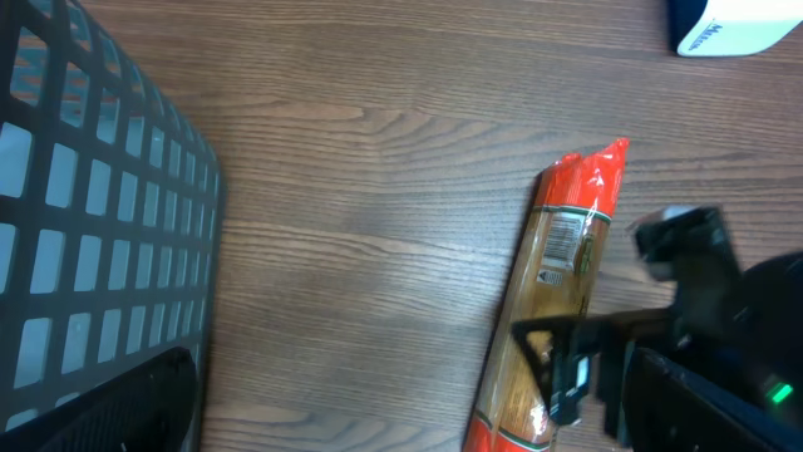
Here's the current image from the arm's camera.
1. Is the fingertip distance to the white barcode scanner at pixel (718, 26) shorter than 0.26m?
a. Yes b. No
b.
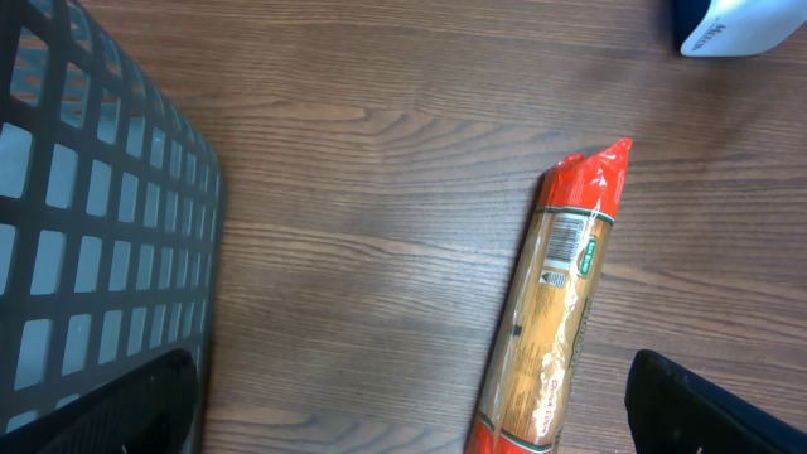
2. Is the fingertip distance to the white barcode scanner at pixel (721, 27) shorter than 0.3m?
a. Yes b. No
b.
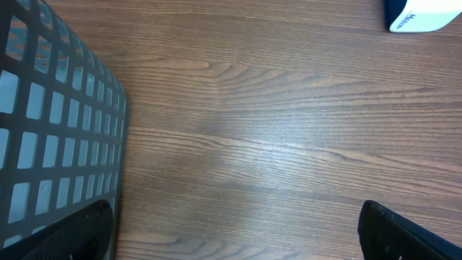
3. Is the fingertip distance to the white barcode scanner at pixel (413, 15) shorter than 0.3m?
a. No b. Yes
a.
